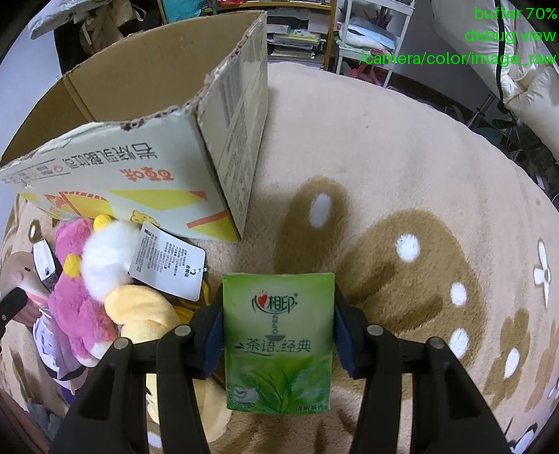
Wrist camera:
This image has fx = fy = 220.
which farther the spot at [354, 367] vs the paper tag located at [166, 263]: the paper tag located at [166, 263]
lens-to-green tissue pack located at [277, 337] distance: 8.6 centimeters
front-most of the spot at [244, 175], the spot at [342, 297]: the spot at [342, 297]
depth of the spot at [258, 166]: 17.8 centimeters
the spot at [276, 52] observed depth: 70.2 centimeters
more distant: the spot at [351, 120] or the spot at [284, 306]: the spot at [351, 120]
